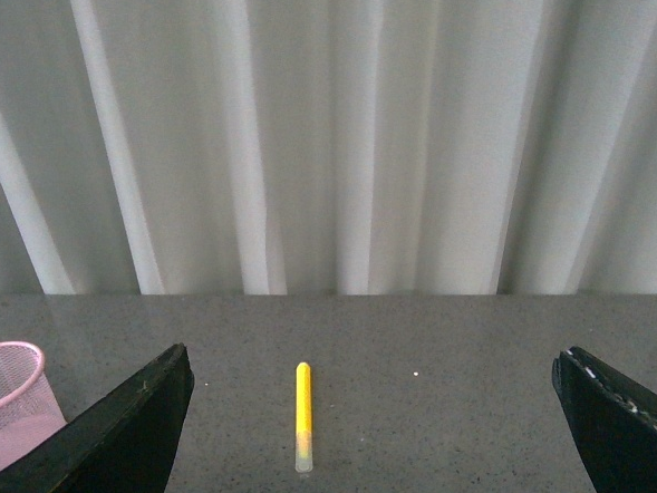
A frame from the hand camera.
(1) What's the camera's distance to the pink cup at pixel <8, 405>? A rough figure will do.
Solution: The pink cup at pixel <8, 405> sits about 14 inches away.
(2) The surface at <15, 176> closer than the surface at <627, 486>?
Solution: no
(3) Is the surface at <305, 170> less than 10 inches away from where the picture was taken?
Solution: no
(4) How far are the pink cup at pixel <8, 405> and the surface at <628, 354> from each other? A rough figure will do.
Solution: About 25 inches apart.
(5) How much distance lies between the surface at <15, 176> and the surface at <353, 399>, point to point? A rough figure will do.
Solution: approx 20 inches
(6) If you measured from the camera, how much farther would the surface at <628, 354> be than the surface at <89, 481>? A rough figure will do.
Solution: That's about 18 inches.
